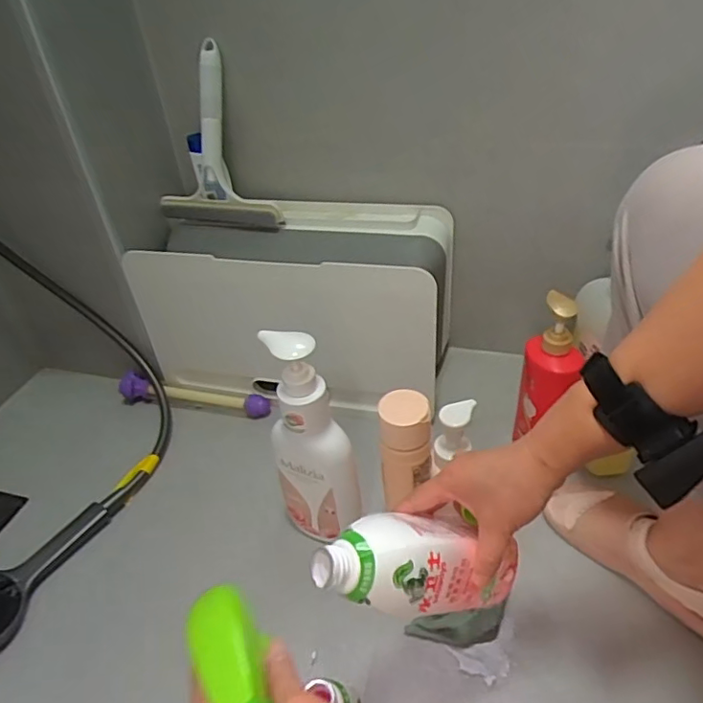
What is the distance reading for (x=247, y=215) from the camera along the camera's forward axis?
0.886 m

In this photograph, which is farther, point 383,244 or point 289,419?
point 383,244

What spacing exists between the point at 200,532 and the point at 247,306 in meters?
0.335

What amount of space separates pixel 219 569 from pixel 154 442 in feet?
0.968

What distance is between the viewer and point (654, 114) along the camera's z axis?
0.717 metres

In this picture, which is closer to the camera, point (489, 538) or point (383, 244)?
point (489, 538)

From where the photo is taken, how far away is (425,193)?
84.1 centimetres

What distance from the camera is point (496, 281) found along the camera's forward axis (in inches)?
36.26

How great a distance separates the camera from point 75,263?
899 mm

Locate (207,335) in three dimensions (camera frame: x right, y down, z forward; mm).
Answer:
(-236, -26, 904)

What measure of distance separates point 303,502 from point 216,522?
0.585ft

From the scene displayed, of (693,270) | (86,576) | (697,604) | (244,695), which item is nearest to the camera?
(244,695)

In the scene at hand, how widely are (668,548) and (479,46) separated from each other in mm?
573

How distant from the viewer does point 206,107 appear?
0.852m

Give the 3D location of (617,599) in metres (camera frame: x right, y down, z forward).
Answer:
(0.306, 0.285, 0.635)

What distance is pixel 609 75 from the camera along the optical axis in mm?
664

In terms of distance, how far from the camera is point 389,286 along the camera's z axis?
0.750 metres

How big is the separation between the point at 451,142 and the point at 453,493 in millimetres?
511

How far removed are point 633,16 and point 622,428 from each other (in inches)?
19.68

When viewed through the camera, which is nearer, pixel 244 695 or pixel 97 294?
pixel 244 695

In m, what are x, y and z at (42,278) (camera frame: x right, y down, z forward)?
(-0.517, -0.123, 0.924)

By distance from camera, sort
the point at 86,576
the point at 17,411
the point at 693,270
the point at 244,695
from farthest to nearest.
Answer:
the point at 17,411
the point at 86,576
the point at 693,270
the point at 244,695

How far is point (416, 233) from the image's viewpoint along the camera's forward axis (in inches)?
32.98
